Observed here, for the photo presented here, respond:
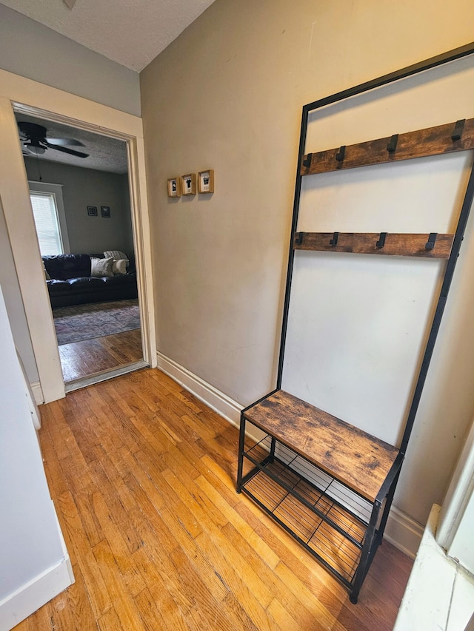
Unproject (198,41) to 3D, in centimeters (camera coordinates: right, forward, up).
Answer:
(-23, 155, 167)

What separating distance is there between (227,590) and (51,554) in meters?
0.68

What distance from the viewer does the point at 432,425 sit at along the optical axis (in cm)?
101

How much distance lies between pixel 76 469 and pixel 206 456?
2.50 ft

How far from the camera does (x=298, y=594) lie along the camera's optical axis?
100cm

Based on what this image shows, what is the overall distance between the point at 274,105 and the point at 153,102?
1.26 metres

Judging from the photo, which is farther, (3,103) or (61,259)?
(61,259)

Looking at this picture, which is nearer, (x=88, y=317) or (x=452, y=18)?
(x=452, y=18)

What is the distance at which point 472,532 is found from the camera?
82 centimetres

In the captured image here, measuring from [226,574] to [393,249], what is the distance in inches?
58.0

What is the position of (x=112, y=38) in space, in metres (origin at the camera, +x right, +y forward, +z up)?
(-0.82, 1.68, 1.84)

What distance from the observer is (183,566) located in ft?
3.51

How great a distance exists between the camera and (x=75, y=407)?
205 cm

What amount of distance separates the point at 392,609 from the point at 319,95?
2.11 metres

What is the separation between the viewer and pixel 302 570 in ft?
3.53

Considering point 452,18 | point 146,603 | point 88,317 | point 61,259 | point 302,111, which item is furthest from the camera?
point 61,259

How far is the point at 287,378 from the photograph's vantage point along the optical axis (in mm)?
1453

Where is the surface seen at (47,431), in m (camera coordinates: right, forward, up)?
(-1.33, 1.78, -0.82)

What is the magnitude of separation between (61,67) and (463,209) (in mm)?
2507

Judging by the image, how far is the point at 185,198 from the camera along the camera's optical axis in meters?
1.90

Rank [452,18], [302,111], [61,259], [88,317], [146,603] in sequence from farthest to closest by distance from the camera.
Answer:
[61,259], [88,317], [302,111], [146,603], [452,18]

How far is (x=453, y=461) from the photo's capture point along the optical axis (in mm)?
979

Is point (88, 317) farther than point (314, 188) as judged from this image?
Yes
